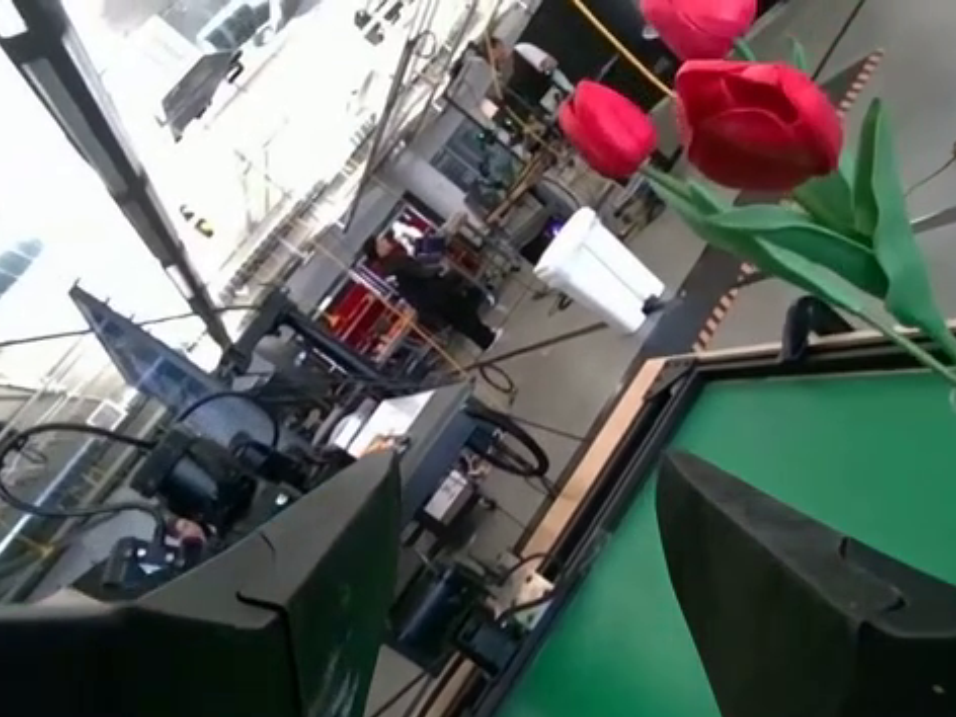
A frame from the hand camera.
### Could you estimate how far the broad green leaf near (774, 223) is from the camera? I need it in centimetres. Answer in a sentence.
The z-distance from the camera to the broad green leaf near (774, 223) is 18.6 cm.

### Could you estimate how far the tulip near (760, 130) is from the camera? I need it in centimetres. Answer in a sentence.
The z-distance from the camera to the tulip near (760, 130) is 15.0 cm.

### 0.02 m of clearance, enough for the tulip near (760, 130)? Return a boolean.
False

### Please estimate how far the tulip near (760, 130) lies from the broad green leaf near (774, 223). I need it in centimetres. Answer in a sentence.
The broad green leaf near (774, 223) lies at a distance from the tulip near (760, 130) of about 4.4 cm.

